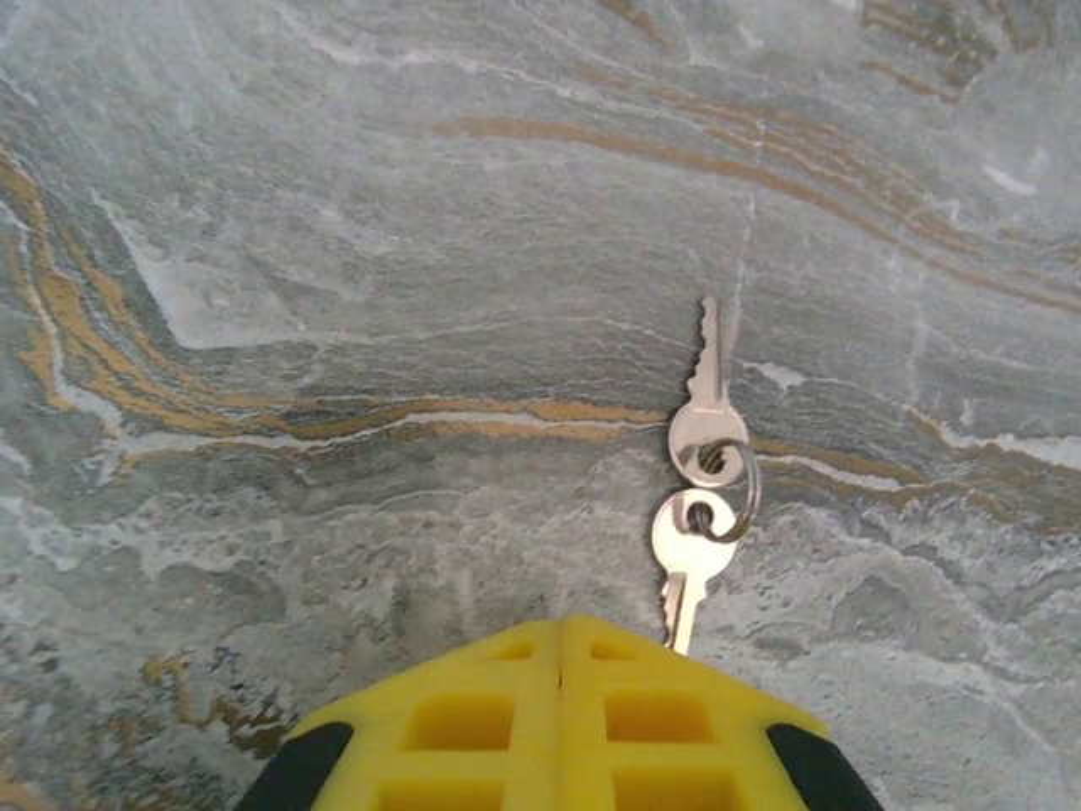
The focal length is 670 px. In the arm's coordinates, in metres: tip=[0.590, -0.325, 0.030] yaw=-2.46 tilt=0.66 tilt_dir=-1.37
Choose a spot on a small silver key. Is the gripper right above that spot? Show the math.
Small silver key: pixel (693, 558)
Going straight down, the gripper lands at: (551, 651)
Offset right in the picture ≈ 0.022 m
Offset up in the picture ≈ 0.013 m
Picture right, in the arm's axes = (cos(yaw), sin(yaw)) = (cos(-2.46), sin(-2.46)) = (-0.777, -0.630)
Picture up, in the arm's axes = (-sin(yaw), cos(yaw)) = (0.630, -0.777)
Move = offset right · picture right + offset up · picture up = 0.022 · (-0.777, -0.630) + 0.013 · (0.630, -0.777) = (-0.009, -0.024) m
Target = tip + move = (0.590, -0.325) + (-0.009, -0.024) = (0.581, -0.349) m
Distance to move = √((-0.009)² + (-0.024)²) = 0.026 m
Lined up (within 0.02 m)? 0.026 ≥ 0.02, so no
